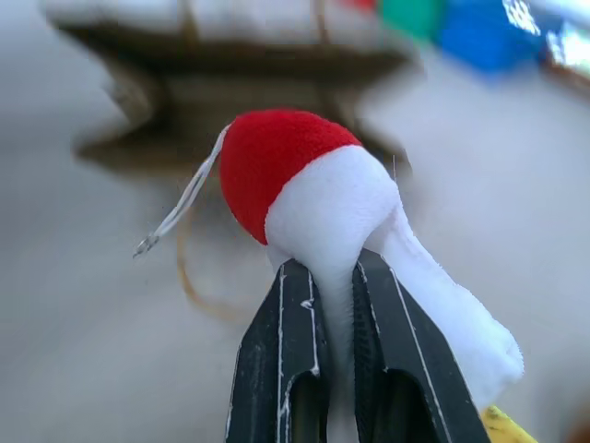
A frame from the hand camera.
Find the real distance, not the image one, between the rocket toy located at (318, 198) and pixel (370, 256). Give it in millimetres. Somewhere around 17 mm.
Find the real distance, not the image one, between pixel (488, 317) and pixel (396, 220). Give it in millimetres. Somewhere around 35 mm.
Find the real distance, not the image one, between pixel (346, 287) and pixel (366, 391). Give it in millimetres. Somewhere around 21 mm.
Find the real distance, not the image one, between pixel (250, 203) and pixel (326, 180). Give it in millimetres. Somewhere around 25 mm.
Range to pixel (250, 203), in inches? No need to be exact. I'd estimate 4 in.
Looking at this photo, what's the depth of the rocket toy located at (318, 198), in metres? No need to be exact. Somewhere near 0.08 m.
